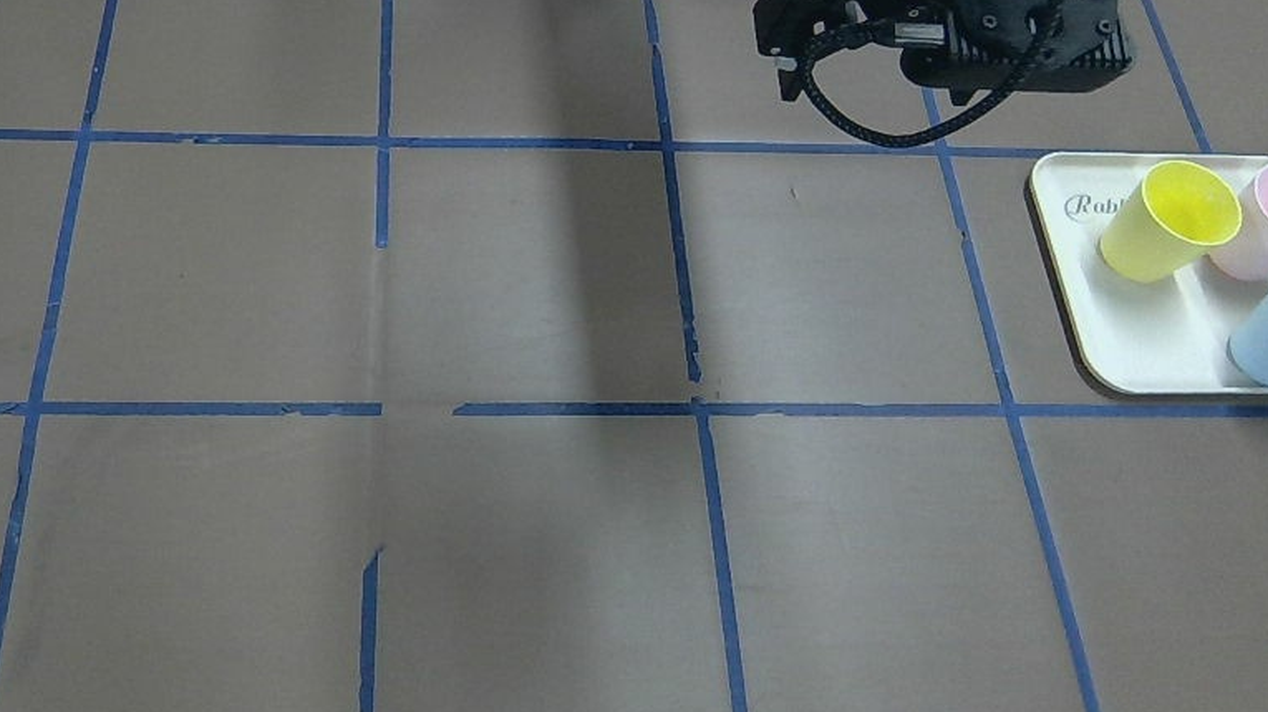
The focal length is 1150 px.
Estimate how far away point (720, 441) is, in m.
0.85
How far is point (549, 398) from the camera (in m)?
0.86
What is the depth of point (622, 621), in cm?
78.5
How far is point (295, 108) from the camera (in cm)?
98.8
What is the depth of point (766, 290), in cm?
91.7
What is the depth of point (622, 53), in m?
1.03
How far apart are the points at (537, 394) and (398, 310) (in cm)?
12.8
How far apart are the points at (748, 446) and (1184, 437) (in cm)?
33.2
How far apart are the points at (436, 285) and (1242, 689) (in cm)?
62.3
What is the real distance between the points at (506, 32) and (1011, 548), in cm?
58.0
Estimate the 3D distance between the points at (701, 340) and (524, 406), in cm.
15.1
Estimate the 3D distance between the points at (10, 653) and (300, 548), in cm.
19.7
